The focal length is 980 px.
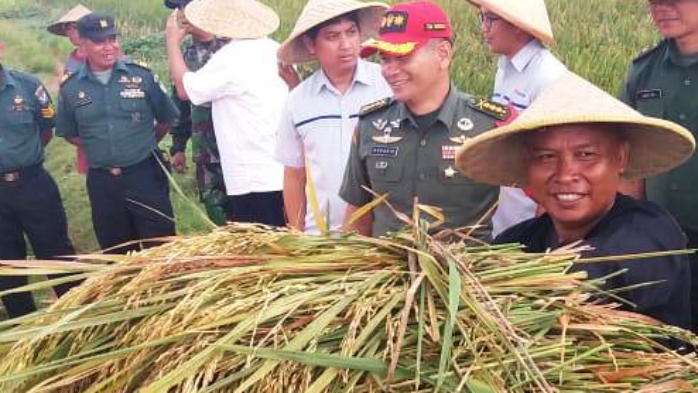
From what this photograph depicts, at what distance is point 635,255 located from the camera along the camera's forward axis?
187 centimetres

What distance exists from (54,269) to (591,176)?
3.78ft

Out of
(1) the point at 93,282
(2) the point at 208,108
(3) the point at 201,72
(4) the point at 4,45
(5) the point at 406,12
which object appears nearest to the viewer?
(1) the point at 93,282

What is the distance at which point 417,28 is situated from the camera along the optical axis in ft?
9.95

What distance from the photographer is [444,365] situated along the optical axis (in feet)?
4.44

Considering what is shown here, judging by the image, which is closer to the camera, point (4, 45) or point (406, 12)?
point (406, 12)

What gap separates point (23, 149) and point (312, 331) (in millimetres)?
4616

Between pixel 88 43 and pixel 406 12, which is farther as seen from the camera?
pixel 88 43

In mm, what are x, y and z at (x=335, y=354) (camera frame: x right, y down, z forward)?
(-16, 220, 1396)

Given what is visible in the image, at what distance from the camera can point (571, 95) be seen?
2210mm

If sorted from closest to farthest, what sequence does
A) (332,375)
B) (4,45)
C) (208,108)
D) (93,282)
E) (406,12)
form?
(332,375) → (93,282) → (406,12) → (208,108) → (4,45)

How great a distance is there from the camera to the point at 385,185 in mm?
3170

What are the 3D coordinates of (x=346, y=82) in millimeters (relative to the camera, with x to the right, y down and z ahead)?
(-3, -468, 4047)

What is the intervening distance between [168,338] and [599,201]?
1.16 meters

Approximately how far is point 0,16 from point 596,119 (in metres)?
29.1

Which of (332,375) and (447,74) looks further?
(447,74)

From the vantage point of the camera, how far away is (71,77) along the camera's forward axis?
5747 mm

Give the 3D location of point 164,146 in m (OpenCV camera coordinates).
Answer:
(-1.63, -0.46, 9.14)

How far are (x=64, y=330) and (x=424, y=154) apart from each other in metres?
1.72

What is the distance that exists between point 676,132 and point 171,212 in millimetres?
4404

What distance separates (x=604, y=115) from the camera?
208 cm

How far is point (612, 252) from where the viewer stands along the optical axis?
2.07 meters

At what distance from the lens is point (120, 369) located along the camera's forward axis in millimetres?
1457
